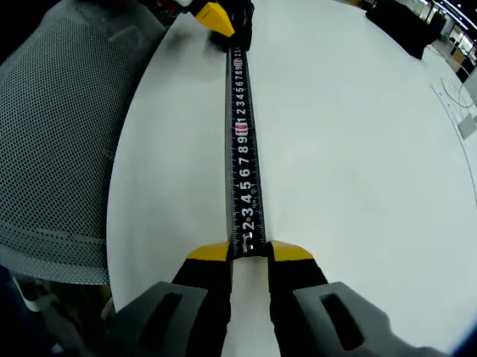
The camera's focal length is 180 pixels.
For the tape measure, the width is 2.4 centimeters.
